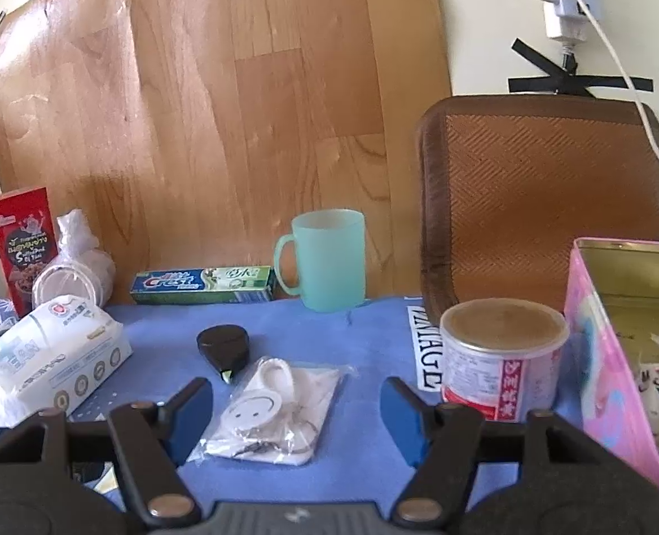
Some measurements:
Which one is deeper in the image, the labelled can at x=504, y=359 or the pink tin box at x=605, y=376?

The labelled can

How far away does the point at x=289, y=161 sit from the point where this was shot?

0.515 m

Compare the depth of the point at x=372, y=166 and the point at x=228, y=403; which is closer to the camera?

The point at x=228, y=403

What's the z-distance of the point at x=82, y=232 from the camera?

0.462 m

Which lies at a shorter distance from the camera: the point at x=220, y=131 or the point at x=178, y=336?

The point at x=178, y=336

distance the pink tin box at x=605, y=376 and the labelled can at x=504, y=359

0.060 m

